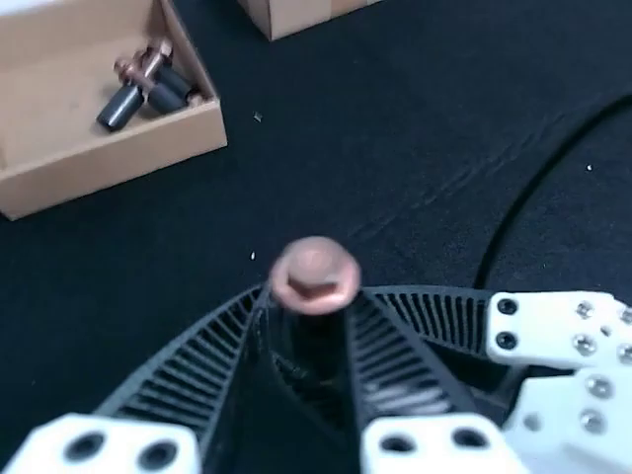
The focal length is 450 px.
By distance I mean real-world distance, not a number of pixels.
Now find how far the point at (191, 419) is from the point at (28, 224).
=> 0.257m
Pick the farther one: the point at (600, 264) or the point at (191, 419).
=> the point at (600, 264)
What depth does the camera see the point at (602, 55) at?
=> 0.386m
i need the depth for the point at (562, 457)
=> 0.091m
From this vantage point, how far off is the point at (28, 224)?
=> 0.282m
What's the distance to the point at (554, 44) from the camera position?
=> 0.387m
Quick sanity check: the point at (419, 292) more than 0.26m out from the camera?
=> no
need distance the point at (419, 292) to the point at (554, 44)
=> 0.365m
